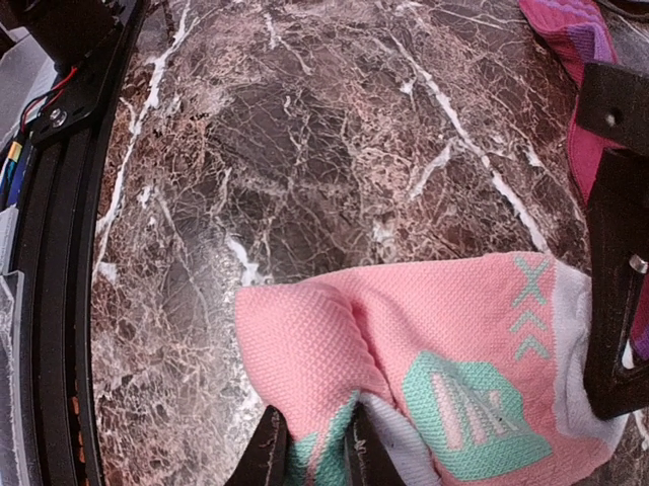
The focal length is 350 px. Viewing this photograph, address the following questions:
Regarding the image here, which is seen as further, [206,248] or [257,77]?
[257,77]

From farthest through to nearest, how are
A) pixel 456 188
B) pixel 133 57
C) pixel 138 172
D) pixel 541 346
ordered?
pixel 133 57 > pixel 138 172 > pixel 456 188 > pixel 541 346

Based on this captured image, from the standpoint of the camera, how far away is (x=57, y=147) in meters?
0.189

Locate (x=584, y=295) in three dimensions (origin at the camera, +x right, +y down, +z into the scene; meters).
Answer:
(0.093, 0.018, 0.094)

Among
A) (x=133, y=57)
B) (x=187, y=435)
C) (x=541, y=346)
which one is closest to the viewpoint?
(x=541, y=346)

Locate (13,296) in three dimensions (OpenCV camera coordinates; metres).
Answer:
(-0.172, 0.030, 0.145)

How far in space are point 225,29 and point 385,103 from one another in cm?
13.4

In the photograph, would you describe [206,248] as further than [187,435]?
Yes

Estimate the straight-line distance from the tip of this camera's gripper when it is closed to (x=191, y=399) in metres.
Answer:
0.056

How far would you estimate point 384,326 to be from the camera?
0.317 feet

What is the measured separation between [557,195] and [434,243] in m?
0.064

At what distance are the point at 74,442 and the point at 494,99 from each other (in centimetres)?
27.0

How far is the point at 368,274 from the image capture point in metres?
0.110

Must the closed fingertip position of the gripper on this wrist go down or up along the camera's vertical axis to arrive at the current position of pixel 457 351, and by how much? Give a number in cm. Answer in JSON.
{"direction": "up", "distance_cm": 1.9}

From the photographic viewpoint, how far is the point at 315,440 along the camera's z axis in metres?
0.067

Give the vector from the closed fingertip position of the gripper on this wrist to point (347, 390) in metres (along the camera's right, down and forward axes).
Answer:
(0.007, -0.019, -0.021)

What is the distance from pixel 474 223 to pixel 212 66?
0.569ft

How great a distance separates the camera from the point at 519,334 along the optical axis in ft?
0.315

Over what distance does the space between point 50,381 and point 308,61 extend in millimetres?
220

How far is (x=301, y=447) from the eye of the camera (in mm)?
69

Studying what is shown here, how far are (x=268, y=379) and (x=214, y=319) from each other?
0.201 feet

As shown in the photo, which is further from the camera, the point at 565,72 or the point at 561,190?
the point at 565,72

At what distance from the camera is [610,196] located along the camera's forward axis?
0.063 m

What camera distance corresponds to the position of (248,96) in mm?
173

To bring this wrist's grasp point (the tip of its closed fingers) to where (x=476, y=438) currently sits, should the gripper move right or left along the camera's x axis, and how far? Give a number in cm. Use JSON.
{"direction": "right", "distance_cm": 4.4}

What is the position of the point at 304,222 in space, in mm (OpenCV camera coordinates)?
(-4, -9, 140)

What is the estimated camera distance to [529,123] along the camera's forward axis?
142mm
